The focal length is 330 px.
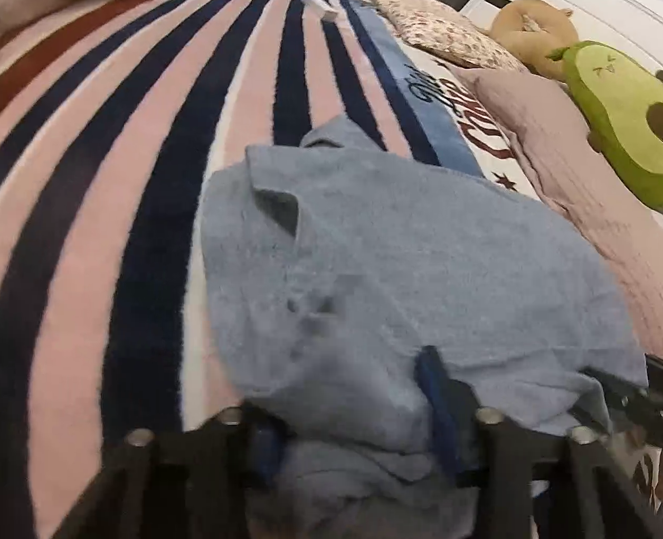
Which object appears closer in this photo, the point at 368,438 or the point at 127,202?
the point at 368,438

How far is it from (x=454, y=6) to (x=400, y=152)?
49.22 inches

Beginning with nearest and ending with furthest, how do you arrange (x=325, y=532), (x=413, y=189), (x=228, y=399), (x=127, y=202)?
(x=325, y=532)
(x=228, y=399)
(x=127, y=202)
(x=413, y=189)

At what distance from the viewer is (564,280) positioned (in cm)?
17.9

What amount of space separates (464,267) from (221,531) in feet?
0.491

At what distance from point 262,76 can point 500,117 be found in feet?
1.269

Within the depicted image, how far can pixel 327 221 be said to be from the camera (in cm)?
14.8

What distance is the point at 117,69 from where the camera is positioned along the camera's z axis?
202 millimetres

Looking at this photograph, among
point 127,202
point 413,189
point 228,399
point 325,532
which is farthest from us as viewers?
point 413,189

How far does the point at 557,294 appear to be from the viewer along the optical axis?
0.551 feet

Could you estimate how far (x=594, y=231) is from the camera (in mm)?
281

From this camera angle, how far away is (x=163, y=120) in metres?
0.186

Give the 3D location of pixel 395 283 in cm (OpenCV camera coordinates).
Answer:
(2.8, 0.6, 13.9)

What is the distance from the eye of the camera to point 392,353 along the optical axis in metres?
0.113

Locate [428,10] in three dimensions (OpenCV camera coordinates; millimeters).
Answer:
(271, -788, 714)

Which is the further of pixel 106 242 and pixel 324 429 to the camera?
pixel 106 242

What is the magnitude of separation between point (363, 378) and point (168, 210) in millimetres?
126

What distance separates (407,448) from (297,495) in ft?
0.125

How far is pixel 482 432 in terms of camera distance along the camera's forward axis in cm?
7.0

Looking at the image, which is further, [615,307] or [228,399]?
[615,307]

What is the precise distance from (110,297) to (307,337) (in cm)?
8.8

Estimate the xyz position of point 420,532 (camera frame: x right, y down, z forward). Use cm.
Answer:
(2.9, 9.2, 8.2)

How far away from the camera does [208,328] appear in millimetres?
126
